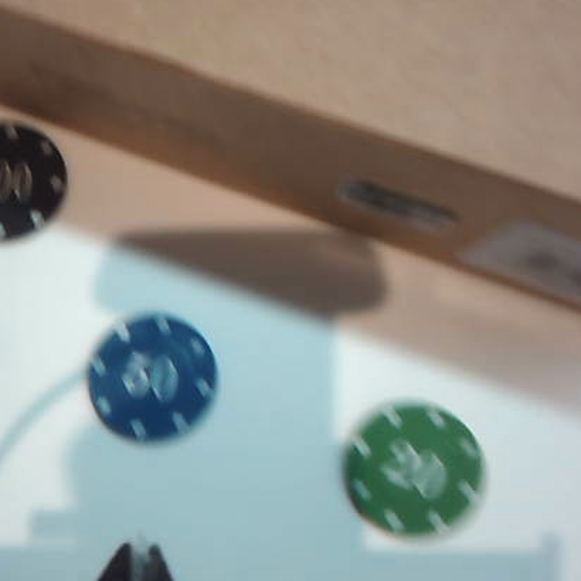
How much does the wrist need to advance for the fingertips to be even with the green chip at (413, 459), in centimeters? Something like 7.3 centimeters.
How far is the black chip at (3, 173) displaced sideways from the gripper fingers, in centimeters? For the black chip at (3, 173): 5.5 centimeters to the left.
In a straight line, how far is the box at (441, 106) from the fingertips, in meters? 0.100 meters, roughly.
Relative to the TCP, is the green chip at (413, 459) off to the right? yep
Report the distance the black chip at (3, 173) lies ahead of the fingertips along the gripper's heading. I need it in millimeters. Roughly 127 millimeters.
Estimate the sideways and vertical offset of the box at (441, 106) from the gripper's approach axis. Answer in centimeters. The sideways and vertical offset from the gripper's axis to the box at (441, 106) is 5.6 centimeters to the right and 4.6 centimeters up.
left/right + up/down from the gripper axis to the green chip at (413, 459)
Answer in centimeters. The alignment correction needed for the green chip at (413, 459) in the gripper frame is 6.9 centimeters to the right and 5.6 centimeters down.
